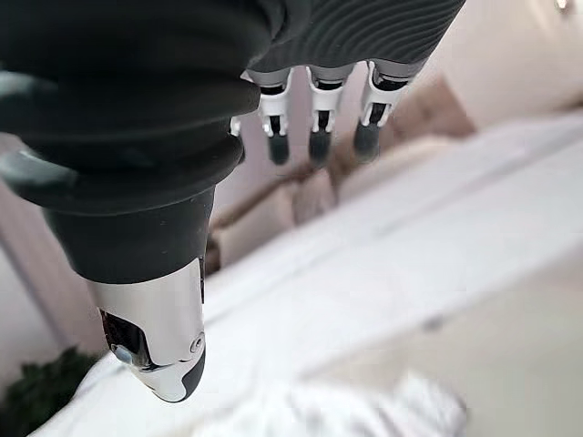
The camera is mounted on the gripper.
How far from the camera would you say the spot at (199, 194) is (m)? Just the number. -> 0.061
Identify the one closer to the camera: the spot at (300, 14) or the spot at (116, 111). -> spot at (116, 111)
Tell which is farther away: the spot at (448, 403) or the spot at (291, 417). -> spot at (291, 417)
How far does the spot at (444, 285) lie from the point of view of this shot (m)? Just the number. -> 0.380
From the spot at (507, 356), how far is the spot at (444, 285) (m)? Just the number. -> 0.151
